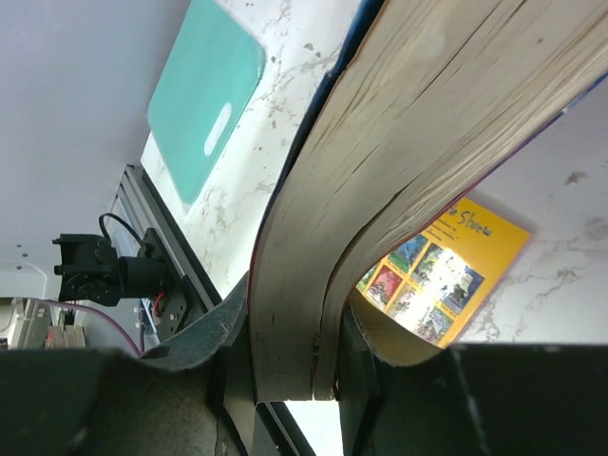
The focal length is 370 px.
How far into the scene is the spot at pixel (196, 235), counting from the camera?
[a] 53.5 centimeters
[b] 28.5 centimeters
a
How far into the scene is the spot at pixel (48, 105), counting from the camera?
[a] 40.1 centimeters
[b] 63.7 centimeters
b
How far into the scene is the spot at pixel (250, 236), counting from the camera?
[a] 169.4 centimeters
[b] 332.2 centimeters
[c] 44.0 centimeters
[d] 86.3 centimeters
c
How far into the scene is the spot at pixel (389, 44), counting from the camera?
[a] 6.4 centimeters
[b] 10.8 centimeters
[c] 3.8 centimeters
a
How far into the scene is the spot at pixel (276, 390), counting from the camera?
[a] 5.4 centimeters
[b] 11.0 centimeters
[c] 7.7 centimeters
b
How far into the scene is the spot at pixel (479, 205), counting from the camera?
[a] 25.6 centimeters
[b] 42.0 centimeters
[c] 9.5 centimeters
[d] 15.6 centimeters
a
